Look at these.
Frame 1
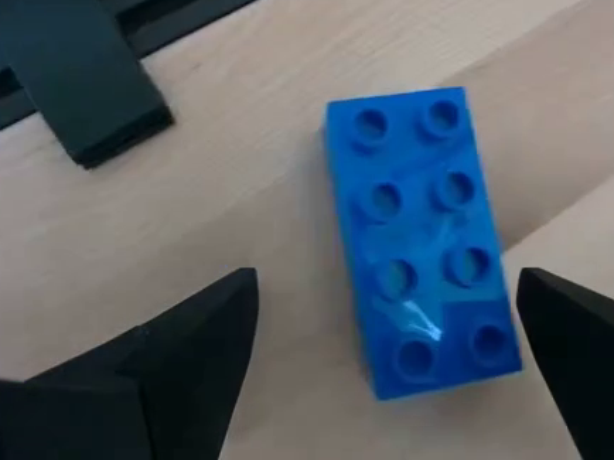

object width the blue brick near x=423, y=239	1.2 in.
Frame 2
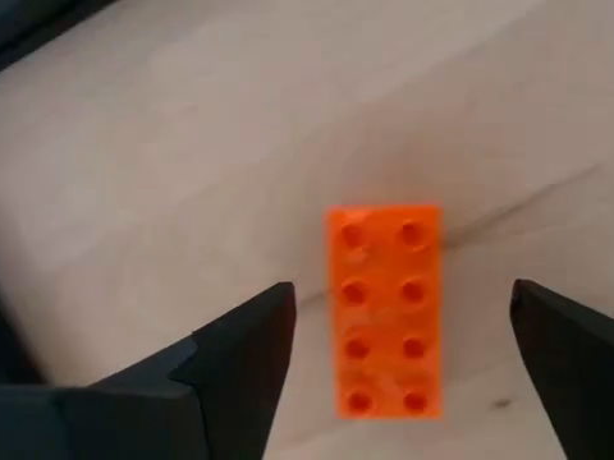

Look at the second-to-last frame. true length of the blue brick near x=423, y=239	2.3 in.
